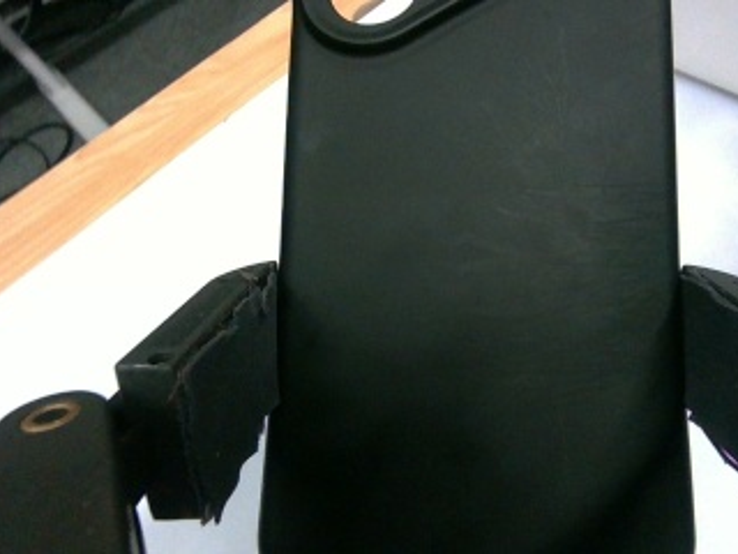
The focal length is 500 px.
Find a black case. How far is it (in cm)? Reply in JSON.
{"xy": [478, 432], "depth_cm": 8.1}
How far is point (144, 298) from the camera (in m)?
0.259
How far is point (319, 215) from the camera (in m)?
0.085
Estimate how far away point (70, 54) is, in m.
1.507
